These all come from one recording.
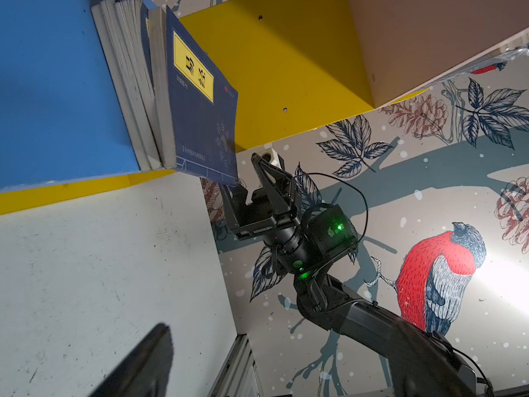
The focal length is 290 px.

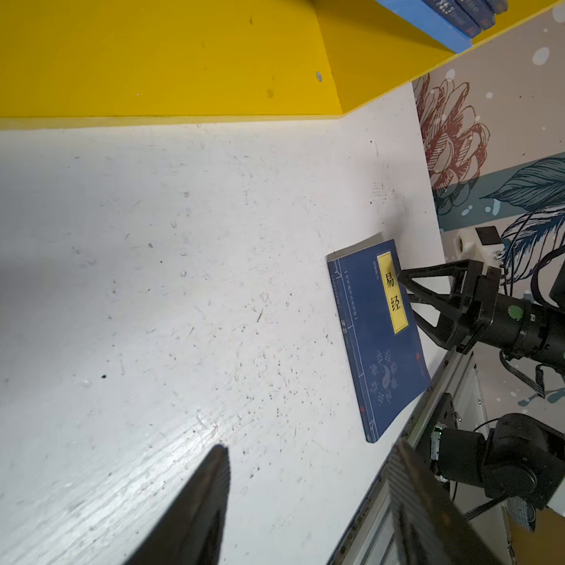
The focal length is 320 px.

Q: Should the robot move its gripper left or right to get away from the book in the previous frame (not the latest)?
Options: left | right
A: right
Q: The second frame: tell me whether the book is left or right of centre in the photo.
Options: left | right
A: right
